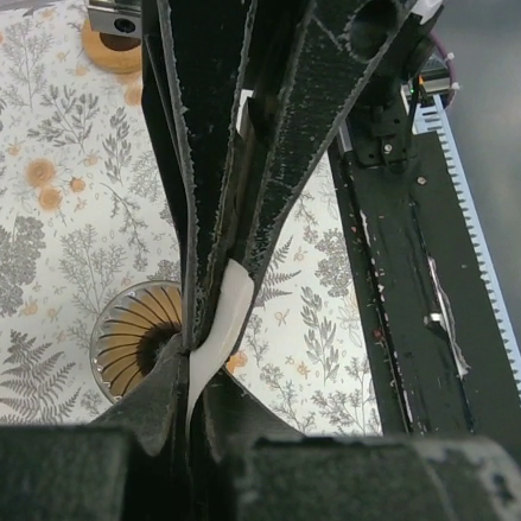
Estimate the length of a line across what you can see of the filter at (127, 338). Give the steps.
Physical size ≈ 10.6 cm
Endpoints: (97, 381), (169, 281)
Apparent size = √((169 − 97)² + (381 − 281)²) = 123 px
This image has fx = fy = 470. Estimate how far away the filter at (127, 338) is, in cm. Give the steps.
Distance from the camera = focal length × physical size ÷ apparent size = 470 × 10.6 ÷ 123 = 40.5 cm
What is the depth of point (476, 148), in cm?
54.5
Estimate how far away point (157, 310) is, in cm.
40.3
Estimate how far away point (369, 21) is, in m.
0.08
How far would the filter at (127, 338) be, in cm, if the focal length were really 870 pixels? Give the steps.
Distance from the camera = focal length × physical size ÷ apparent size = 870 × 10.6 ÷ 123 = 75.0 cm
